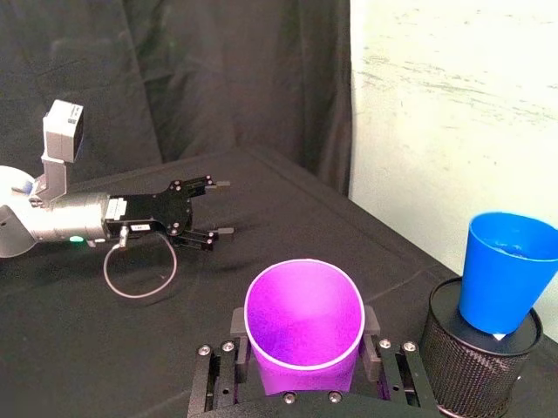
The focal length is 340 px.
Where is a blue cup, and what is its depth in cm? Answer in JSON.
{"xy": [506, 271], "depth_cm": 23.0}
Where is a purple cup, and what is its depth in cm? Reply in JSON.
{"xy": [303, 328], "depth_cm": 17.8}
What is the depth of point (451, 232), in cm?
78.8
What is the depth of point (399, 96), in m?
0.82
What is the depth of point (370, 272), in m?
0.47
